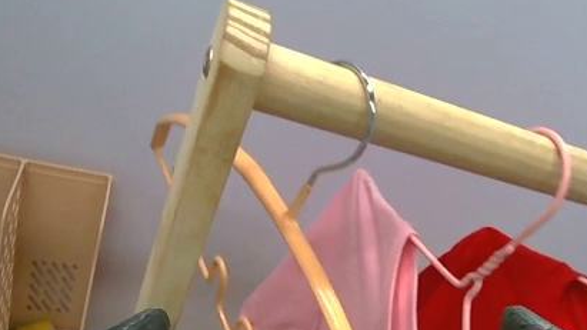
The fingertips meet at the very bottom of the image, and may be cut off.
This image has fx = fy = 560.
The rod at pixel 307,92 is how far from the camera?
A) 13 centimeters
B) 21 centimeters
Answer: B)
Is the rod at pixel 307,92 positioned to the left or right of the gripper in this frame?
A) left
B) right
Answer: A)
